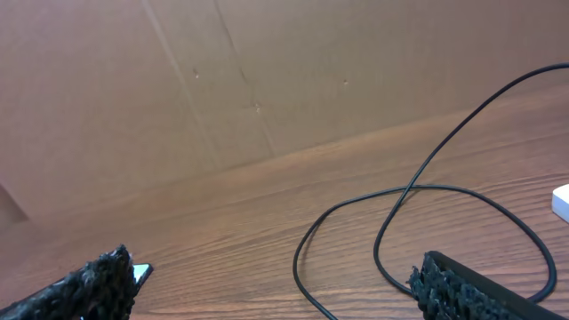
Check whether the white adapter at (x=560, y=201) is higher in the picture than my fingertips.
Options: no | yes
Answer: yes
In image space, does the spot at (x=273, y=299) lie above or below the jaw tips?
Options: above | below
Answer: below
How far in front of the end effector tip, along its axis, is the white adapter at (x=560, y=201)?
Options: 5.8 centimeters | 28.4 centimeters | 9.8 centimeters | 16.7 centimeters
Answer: 16.7 centimeters
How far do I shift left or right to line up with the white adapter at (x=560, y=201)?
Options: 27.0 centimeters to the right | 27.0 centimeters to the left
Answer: 27.0 centimeters to the right
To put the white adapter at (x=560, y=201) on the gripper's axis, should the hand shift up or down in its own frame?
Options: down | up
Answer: down
